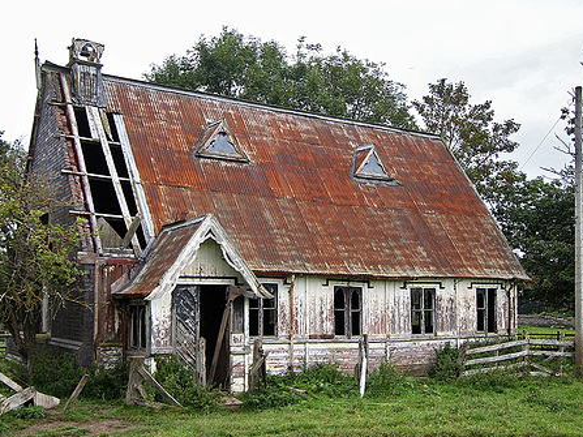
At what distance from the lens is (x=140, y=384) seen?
1425 centimetres

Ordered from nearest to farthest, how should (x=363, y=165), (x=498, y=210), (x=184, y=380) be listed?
(x=184, y=380), (x=363, y=165), (x=498, y=210)

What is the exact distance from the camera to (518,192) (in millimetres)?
31098

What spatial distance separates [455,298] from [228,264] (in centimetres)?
979

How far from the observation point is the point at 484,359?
2007 centimetres

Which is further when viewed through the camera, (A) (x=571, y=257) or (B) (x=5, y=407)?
(A) (x=571, y=257)

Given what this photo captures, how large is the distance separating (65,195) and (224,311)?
19.5ft

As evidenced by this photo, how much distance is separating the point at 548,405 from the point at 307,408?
555 cm

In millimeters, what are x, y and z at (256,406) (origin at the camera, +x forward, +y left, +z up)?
(14667, 771, -4106)

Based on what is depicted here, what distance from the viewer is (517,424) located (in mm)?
13172

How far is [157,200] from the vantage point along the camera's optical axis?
18.3 metres

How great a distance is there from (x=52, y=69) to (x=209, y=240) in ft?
29.5

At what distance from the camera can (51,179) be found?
64.0ft

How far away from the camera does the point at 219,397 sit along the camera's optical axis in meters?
14.9

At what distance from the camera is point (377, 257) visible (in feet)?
68.8

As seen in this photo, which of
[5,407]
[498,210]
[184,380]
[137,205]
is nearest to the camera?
[5,407]

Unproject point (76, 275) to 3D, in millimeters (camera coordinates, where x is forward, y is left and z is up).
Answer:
(17116, 5565, -1483)

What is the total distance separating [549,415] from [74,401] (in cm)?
1009

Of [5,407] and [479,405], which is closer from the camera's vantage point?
[5,407]

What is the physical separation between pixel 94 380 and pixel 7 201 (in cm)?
451

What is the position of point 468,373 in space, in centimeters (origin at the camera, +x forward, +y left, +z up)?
(1984, -511, -449)

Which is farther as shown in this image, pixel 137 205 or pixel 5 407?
pixel 137 205

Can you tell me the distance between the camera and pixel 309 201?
71.7 ft
